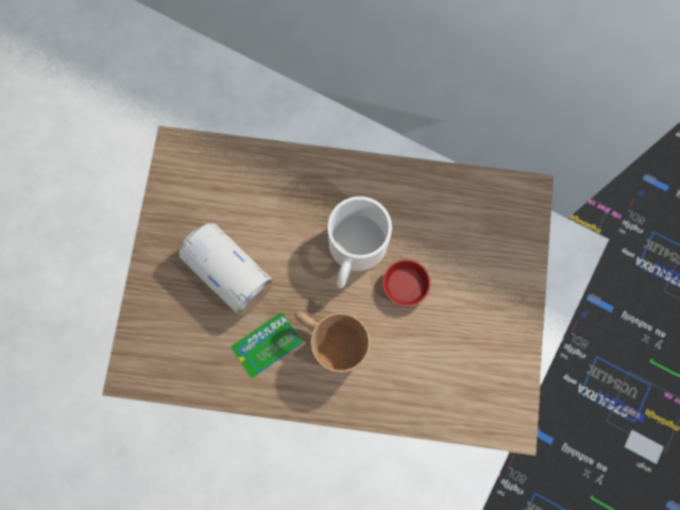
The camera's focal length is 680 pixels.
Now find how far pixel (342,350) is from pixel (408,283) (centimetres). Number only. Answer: 13.2
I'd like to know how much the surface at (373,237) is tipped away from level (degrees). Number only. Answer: 0
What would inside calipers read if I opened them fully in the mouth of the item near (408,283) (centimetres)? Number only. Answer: 6.2
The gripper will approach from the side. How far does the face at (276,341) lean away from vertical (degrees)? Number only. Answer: 90
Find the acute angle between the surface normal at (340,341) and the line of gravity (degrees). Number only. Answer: 0
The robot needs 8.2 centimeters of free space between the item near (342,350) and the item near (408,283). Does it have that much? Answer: Nope
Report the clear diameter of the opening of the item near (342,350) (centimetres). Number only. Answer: 7.2
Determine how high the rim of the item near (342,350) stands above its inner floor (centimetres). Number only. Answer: 6.6
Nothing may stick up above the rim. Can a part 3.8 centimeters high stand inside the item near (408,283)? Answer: Nope
